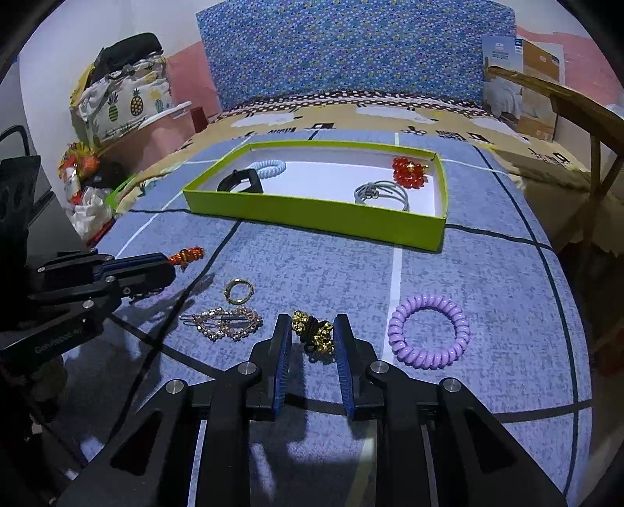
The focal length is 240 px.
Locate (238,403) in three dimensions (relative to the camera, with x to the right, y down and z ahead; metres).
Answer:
(-0.022, 0.043, 0.061)

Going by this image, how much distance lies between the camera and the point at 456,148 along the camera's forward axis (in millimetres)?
327

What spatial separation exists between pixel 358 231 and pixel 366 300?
6.2 centimetres

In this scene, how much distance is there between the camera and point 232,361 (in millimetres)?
135

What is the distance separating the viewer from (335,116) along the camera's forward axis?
2.628ft

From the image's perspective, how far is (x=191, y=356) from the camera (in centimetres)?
13.8

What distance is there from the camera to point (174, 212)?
0.927 feet

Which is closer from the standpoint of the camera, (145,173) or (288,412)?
(288,412)

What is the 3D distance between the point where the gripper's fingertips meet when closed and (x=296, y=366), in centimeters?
2.6

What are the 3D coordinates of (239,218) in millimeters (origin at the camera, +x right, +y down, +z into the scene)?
(-75, -45, 243)

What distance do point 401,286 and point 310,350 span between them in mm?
78

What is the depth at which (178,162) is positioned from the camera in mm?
643

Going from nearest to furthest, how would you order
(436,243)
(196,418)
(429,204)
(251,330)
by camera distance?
(196,418) → (251,330) → (436,243) → (429,204)

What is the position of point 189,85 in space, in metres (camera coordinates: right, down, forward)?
(-0.821, -1.198, 1.149)

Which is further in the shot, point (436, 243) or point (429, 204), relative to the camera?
point (429, 204)

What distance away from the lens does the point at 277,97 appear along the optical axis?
1.217m

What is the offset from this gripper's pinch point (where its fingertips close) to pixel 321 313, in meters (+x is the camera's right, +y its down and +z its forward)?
(0.006, -0.003, 0.025)

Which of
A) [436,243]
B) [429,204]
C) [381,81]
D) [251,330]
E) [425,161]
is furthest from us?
[381,81]

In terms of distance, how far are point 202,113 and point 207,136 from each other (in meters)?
0.592

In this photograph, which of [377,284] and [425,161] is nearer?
[377,284]

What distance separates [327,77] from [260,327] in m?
1.452

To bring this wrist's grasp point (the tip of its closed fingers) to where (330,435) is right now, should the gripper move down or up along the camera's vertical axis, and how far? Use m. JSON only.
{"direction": "down", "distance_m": 0.052}

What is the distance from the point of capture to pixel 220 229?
0.773 ft

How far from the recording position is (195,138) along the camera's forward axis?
2.907 ft

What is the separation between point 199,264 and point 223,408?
16.8cm

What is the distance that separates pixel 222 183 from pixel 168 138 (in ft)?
3.170

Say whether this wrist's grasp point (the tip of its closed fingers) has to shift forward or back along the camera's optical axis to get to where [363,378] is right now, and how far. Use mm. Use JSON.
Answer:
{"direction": "back", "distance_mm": 53}
